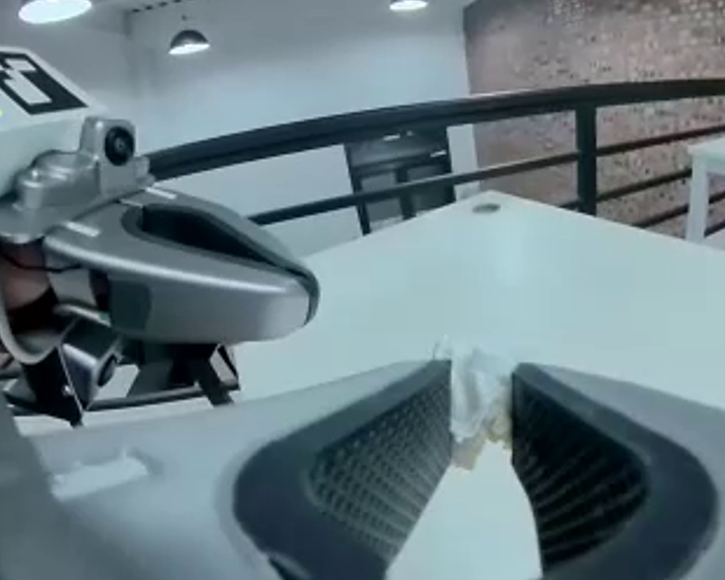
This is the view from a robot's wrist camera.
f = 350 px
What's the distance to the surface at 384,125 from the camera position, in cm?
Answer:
~87.5 centimeters
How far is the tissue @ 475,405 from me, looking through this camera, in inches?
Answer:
~4.3 inches
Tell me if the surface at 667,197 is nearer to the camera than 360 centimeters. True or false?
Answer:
True
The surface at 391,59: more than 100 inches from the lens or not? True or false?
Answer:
True
